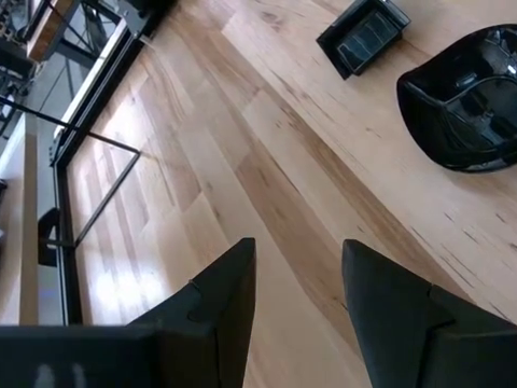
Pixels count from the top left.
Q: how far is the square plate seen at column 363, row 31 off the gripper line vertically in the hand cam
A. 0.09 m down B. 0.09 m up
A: B. 0.09 m up
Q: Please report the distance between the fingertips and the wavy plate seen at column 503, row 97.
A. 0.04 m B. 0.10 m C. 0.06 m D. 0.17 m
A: D. 0.17 m
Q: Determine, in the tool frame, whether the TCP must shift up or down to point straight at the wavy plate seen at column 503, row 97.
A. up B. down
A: A. up
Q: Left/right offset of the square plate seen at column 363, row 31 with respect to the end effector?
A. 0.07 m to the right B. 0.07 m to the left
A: A. 0.07 m to the right
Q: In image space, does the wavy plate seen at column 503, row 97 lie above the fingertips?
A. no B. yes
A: B. yes
